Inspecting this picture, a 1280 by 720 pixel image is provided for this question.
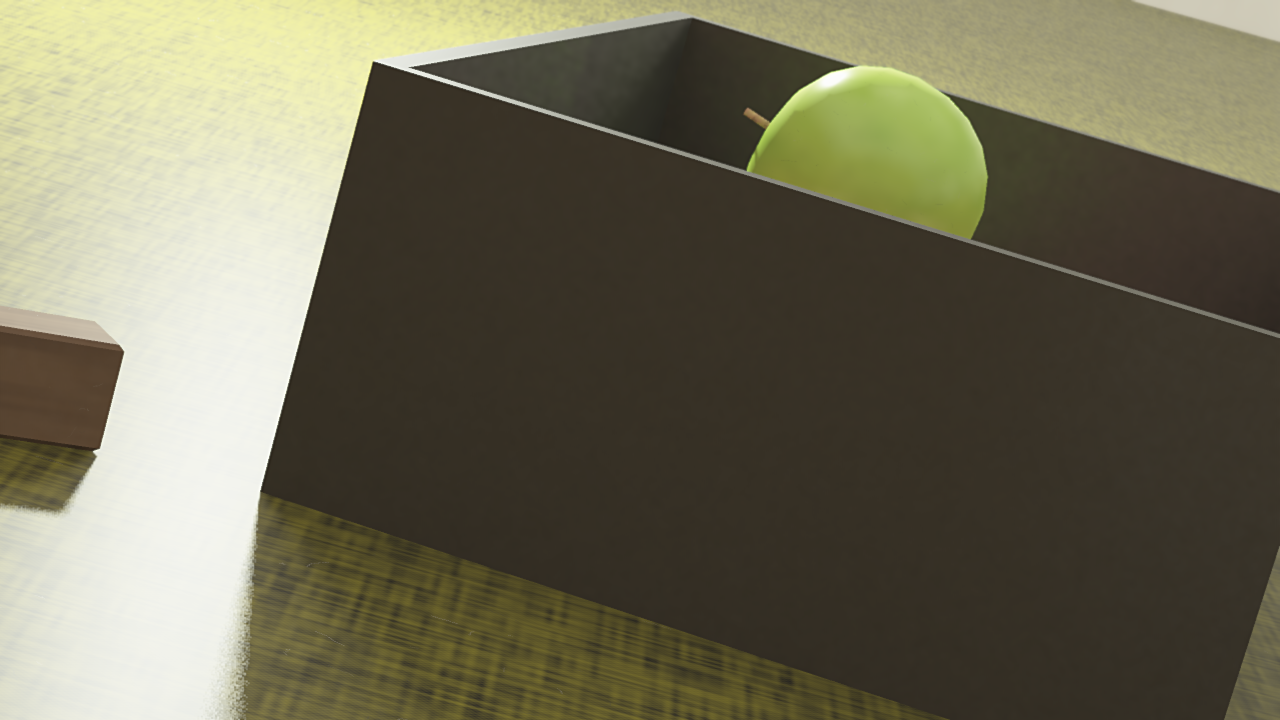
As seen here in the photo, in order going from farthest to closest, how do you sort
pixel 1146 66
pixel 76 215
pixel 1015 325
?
pixel 1146 66 > pixel 76 215 > pixel 1015 325

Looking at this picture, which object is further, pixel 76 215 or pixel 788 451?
pixel 76 215

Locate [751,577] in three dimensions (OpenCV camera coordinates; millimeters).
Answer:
(29, 57, 927)

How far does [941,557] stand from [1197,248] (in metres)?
0.38

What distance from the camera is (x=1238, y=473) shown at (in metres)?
0.90

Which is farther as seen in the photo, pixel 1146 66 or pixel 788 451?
pixel 1146 66

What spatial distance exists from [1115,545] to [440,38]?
1.20 m

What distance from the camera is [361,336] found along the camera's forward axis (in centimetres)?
94.2

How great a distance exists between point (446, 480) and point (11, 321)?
0.398 ft

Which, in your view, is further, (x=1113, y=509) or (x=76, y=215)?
(x=76, y=215)

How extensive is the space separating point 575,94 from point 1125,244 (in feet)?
0.77

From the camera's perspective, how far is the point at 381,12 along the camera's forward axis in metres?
2.10

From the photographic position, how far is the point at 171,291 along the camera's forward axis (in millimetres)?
1172

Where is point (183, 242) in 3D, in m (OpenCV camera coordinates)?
(-0.161, -0.041, 1.258)

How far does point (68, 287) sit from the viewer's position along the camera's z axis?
1.14 metres

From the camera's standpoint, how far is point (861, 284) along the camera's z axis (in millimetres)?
911

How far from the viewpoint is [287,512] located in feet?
3.09

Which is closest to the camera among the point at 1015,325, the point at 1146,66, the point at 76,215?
the point at 1015,325

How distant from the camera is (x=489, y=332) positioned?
0.93m

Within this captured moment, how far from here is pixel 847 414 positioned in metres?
0.92

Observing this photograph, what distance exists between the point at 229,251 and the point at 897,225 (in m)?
0.42

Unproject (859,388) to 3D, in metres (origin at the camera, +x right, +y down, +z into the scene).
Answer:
(0.056, 0.007, 0.914)

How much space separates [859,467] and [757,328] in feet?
0.15
